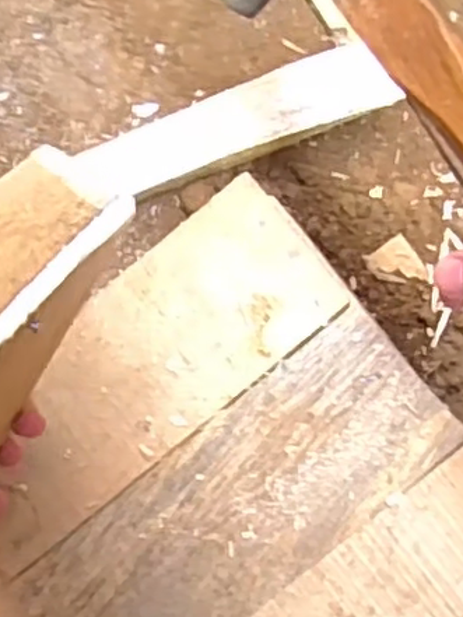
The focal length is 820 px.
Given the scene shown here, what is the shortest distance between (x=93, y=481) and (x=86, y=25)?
29.3cm

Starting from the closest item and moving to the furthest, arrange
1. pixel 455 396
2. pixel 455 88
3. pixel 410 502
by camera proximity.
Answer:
pixel 455 88, pixel 410 502, pixel 455 396

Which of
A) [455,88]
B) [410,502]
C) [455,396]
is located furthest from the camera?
[455,396]

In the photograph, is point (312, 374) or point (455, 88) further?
point (312, 374)

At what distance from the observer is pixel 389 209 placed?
0.524 metres

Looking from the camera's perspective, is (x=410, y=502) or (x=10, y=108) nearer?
(x=410, y=502)

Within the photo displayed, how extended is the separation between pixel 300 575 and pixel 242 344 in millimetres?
121

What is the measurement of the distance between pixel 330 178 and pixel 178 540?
240 millimetres

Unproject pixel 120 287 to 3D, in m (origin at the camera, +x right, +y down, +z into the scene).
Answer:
(-0.057, -0.011, 0.438)

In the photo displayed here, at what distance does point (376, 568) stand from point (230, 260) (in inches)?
6.88

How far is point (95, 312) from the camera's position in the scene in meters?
0.443

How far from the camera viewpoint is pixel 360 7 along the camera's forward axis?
305 millimetres

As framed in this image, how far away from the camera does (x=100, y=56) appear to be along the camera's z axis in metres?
0.535

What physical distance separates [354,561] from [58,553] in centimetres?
15.2

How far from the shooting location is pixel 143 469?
16.75 inches

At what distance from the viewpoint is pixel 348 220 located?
51.4cm

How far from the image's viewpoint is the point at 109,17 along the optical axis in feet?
1.790

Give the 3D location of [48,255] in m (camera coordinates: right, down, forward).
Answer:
(-0.054, -0.016, 0.254)

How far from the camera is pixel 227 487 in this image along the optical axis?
41.8cm

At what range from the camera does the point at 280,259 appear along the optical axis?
0.429 metres

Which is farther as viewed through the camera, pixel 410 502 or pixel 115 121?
pixel 115 121

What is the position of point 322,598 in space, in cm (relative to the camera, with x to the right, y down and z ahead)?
(4.6, 14.7, 40.6)

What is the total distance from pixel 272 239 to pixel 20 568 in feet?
0.704
